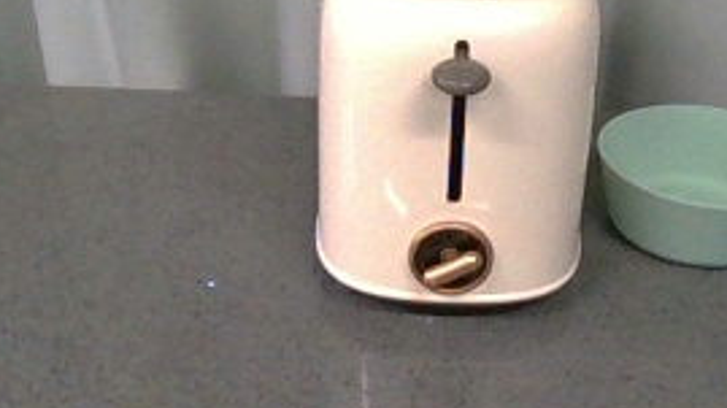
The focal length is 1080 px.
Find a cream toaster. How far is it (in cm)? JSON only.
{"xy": [458, 68], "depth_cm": 44.9}
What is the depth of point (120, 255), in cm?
59.3
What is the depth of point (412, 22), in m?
0.464
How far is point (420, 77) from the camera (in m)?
0.469
